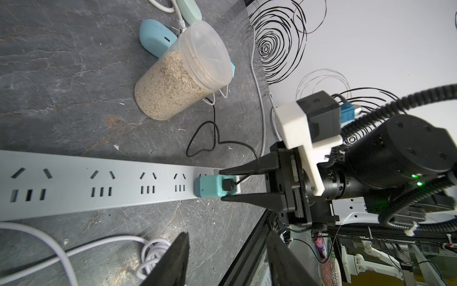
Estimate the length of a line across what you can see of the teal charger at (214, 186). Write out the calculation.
Real size ≈ 2.8 cm
Edge pixels: (214, 175), (215, 196)
Size in pixels = √((215 − 214)² + (196 − 175)²) = 21 px
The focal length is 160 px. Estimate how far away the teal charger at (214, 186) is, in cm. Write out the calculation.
Distance from the camera = focal length × real size ÷ size in pixels = 160 × 2.8 ÷ 21 = 21.3 cm
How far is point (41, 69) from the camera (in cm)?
15.2
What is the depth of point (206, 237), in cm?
26.3
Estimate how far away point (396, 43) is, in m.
0.511
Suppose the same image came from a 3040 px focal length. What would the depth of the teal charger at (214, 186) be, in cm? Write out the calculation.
Distance from the camera = focal length × real size ÷ size in pixels = 3040 × 2.8 ÷ 21 = 405.3 cm
